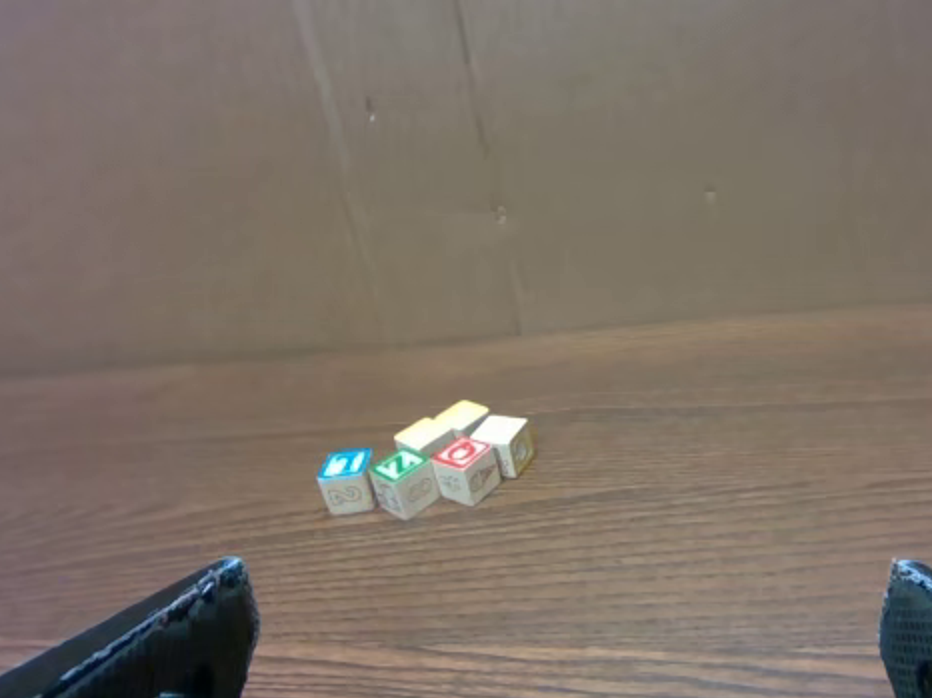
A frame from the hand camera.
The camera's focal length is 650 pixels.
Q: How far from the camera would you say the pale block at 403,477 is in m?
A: approximately 0.406 meters
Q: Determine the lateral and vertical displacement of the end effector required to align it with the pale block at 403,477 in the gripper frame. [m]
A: left: 0.103 meters / down: 0.165 meters
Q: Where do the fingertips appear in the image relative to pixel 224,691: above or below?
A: above
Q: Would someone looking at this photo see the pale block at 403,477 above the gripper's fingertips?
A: yes
